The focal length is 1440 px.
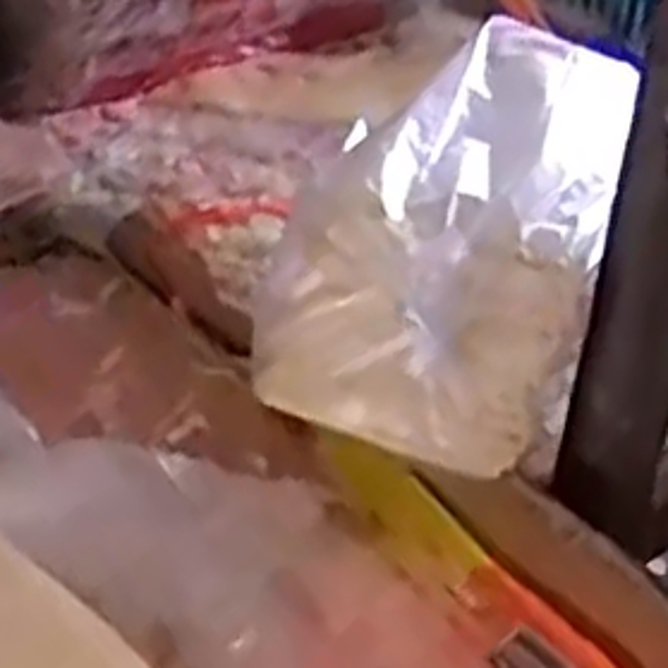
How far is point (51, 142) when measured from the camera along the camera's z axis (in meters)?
0.951

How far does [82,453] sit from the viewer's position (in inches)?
27.72

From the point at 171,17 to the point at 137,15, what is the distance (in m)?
0.027

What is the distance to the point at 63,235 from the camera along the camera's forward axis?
919 mm

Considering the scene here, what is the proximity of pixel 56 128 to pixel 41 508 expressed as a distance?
0.362 m

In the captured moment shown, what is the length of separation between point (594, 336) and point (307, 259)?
0.436 feet

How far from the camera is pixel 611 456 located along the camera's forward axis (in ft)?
2.179

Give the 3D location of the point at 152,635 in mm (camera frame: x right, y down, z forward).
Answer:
(-82, 137, 651)

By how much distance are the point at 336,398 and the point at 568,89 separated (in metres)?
0.207

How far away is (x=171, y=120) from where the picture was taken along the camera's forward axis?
1.010 metres

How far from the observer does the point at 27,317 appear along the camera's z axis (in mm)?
848

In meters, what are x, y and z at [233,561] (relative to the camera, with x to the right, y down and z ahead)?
(-0.046, 0.104, 0.658)

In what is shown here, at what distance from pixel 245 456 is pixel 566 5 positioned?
0.702m

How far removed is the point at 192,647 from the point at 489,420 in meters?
0.167

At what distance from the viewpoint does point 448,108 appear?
723mm

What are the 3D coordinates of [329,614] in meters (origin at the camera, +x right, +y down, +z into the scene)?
(-0.002, 0.128, 0.653)

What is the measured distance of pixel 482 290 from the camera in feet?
1.996

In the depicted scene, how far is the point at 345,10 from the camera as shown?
1.128 m
